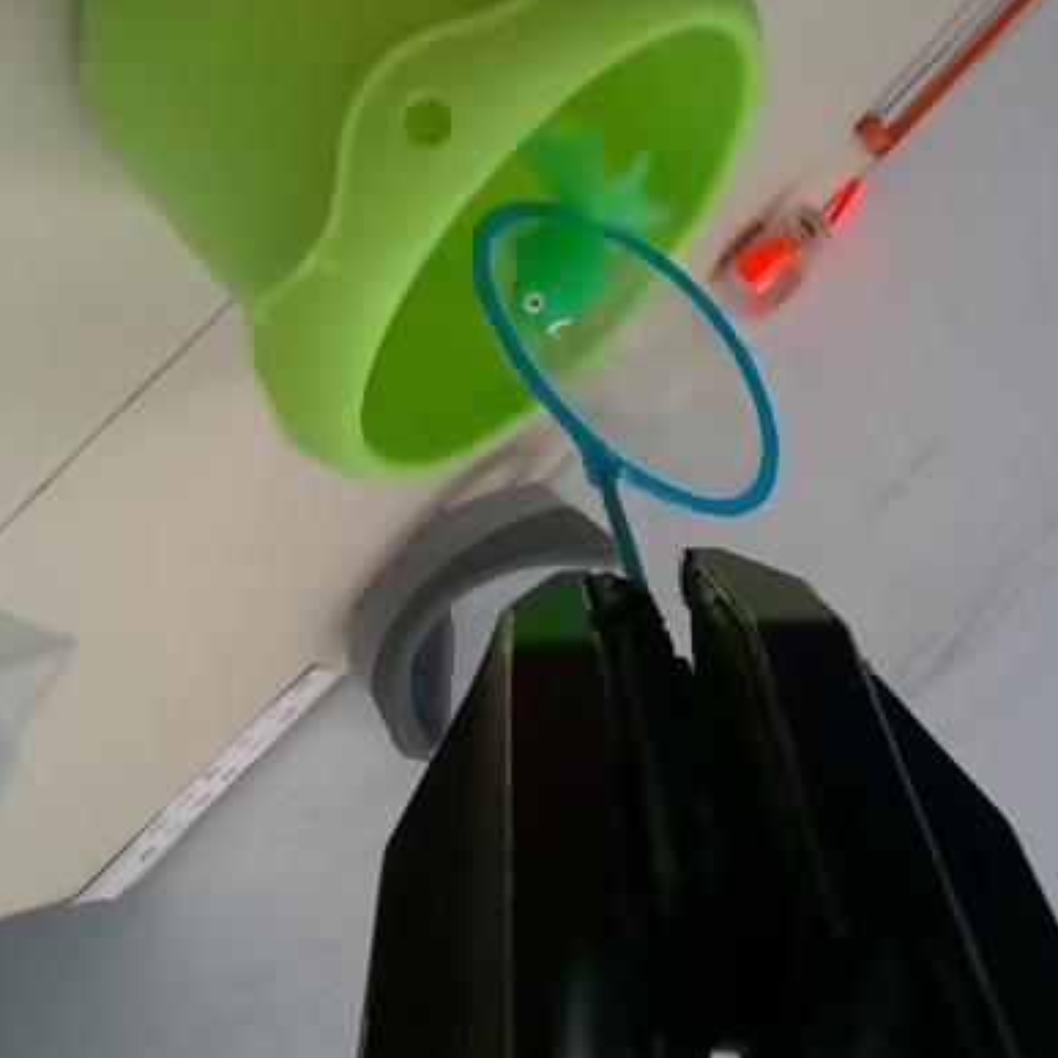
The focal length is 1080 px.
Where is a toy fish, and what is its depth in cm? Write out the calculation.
Position in the image: (561, 255)
Endpoints: (579, 316), (599, 137)
Size in the image = sqrt((599 - 579)^2 + (316 - 137)^2) = 180 px
Physical size ≈ 3.2 cm
Depth = focal length * physical size / size in the image = 1080 * 3.2 / 180 = 19.2 cm
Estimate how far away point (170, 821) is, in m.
0.60
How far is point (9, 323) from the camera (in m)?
0.21
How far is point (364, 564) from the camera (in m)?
0.48
